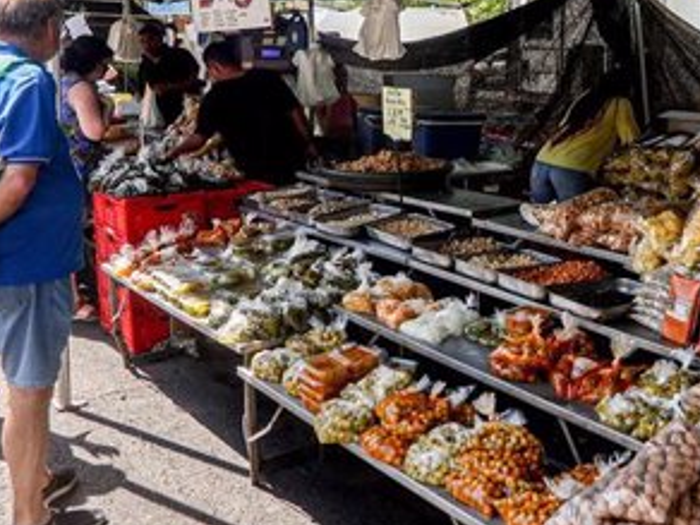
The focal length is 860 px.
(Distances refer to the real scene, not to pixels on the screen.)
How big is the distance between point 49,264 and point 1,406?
2181 millimetres

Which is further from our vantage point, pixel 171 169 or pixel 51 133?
pixel 171 169

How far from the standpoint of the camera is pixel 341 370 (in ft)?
13.1

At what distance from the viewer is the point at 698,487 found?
258 centimetres

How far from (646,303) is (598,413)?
558mm

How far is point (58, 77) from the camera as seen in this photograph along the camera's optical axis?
5.55 meters

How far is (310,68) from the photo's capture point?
870 centimetres

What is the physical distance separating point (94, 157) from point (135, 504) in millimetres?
4000

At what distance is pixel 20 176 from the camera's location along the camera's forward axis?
3.31 m

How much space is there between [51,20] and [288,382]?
183 centimetres

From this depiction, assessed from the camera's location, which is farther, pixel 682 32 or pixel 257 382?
pixel 682 32

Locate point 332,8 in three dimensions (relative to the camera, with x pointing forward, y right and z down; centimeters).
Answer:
(1777, -33, -524)

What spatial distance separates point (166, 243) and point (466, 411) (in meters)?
2.80

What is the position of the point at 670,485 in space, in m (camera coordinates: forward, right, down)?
(2.49, 0.95, 0.66)

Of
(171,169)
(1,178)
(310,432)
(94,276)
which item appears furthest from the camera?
(94,276)

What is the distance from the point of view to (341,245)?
206 inches

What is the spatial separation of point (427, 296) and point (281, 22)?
760 centimetres

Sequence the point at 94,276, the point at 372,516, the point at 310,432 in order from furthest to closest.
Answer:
the point at 94,276, the point at 310,432, the point at 372,516

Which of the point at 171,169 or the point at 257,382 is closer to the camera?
the point at 257,382

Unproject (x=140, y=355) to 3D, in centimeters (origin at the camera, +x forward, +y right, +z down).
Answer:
(599, -140, 63)

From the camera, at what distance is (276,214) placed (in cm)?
555

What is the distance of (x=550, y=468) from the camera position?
3.43m

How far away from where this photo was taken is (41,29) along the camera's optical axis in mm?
3556
